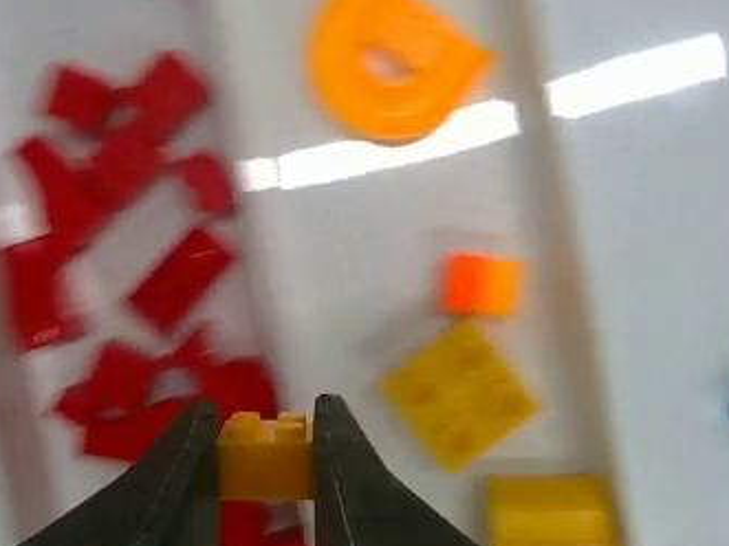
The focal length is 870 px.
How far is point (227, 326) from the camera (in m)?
0.25
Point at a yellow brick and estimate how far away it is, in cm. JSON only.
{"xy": [263, 456], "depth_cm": 13.7}
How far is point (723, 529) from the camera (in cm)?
24.7
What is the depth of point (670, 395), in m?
0.24
